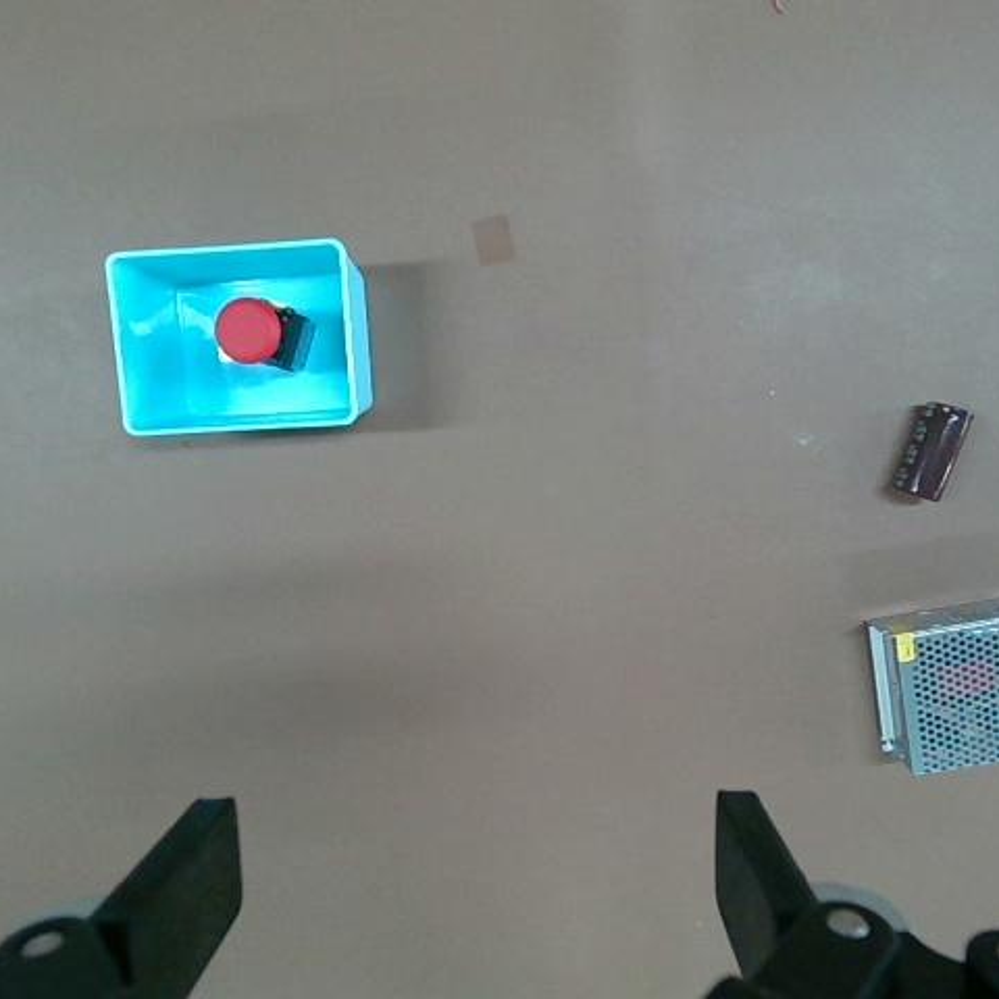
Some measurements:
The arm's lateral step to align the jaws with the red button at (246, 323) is 6.2 in left.
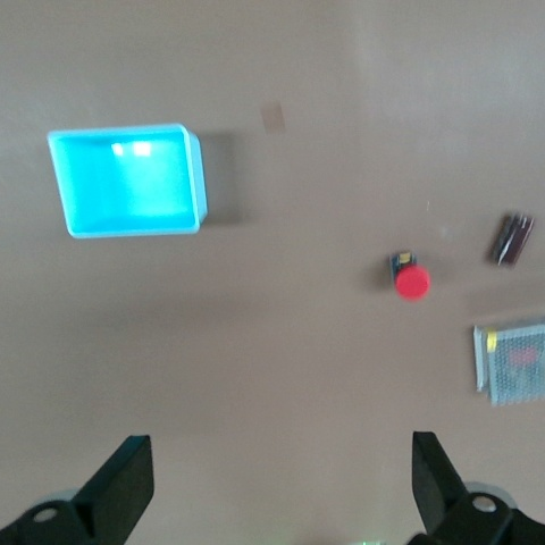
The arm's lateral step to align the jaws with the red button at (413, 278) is 4.8 in right.
